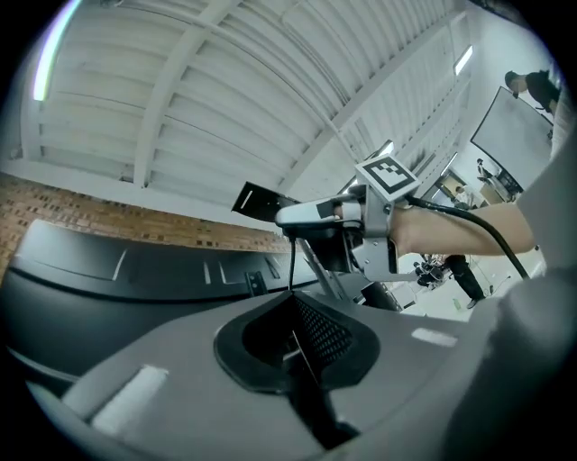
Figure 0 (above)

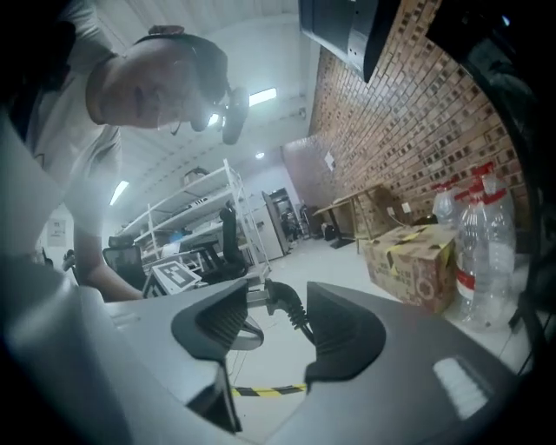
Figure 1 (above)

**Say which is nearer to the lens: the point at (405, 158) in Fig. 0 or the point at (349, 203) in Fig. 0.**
Closer: the point at (349, 203) in Fig. 0

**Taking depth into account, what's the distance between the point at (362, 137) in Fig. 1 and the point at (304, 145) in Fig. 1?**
About 2180 mm, straight-line.

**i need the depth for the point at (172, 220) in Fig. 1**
The point at (172, 220) in Fig. 1 sits about 1985 mm away.

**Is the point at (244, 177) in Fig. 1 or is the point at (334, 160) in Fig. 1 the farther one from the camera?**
Probably the point at (244, 177) in Fig. 1.

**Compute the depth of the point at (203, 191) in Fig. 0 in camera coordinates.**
1305 mm, roughly.

